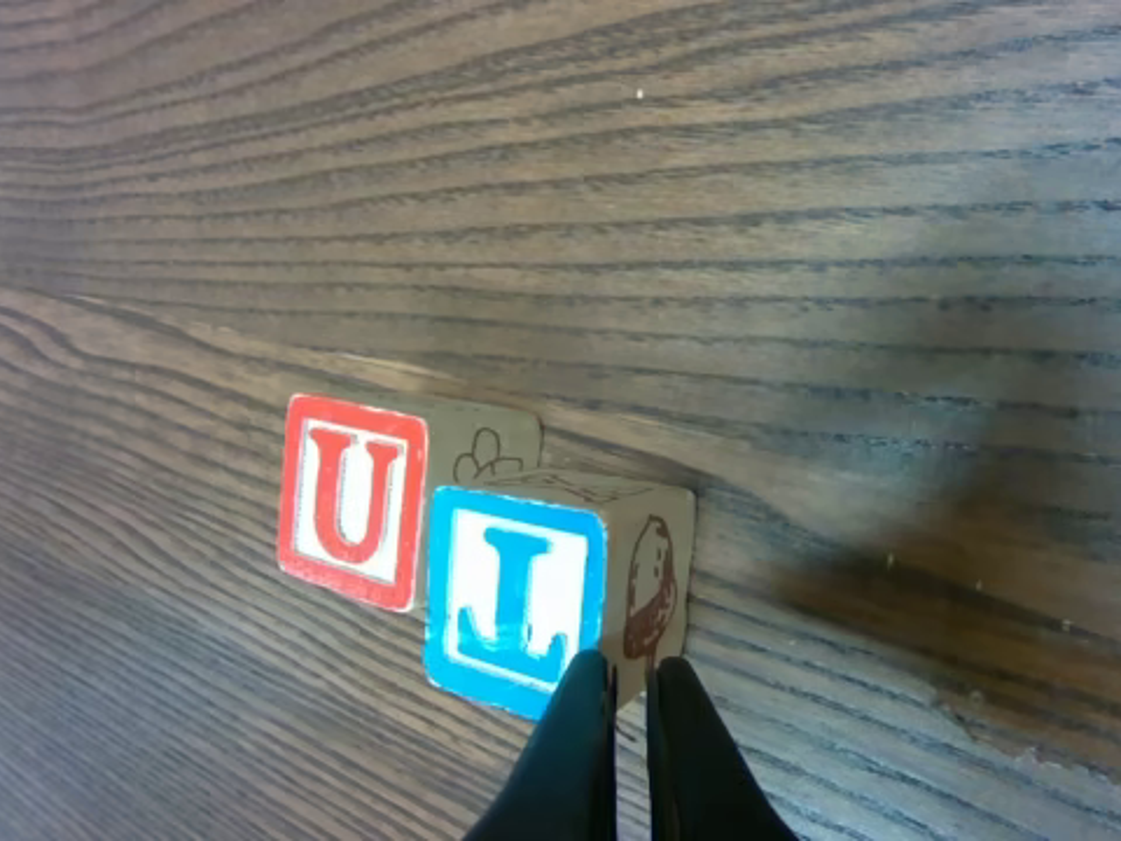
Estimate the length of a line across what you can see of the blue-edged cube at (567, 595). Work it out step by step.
Actual span ≈ 4.0 cm
Edges: (428, 585), (684, 605)
Span in the image = √((684 - 428)² + (605 - 585)²) = 257 px
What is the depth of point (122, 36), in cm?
19.2
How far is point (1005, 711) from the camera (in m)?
0.106
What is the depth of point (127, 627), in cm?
19.6
